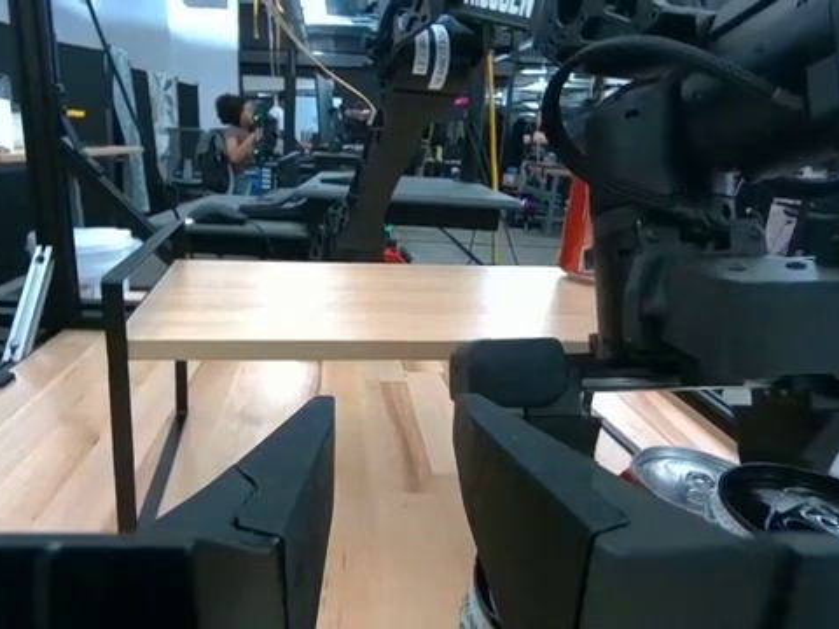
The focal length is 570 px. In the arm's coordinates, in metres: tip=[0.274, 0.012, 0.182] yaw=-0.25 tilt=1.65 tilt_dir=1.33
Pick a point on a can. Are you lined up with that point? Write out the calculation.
Can: at (773, 498)
Spot straight below the gripper: below the image
Offset right in the image ~ 0.123 m
Offset up in the image ~ 0.050 m
Image right, in the arm's axes = (cos(yaw), sin(yaw)) = (cos(-0.25), sin(-0.25)) = (0.969, -0.247)
Image up, in the arm's axes = (-sin(yaw), cos(yaw)) = (0.247, 0.969)
Move = offset right * image right + offset up * image up = 0.123 * (0.969, -0.247) + 0.050 * (0.247, 0.969) = (0.132, 0.018) m
Target = tip + move = (0.274, 0.012) + (0.132, 0.018) = (0.406, 0.030) m
Distance to move = sqrt(0.132**2 + 0.018**2) = 0.133 m
Lined up (within 0.02 m)? 0.133 >= 0.02, so no
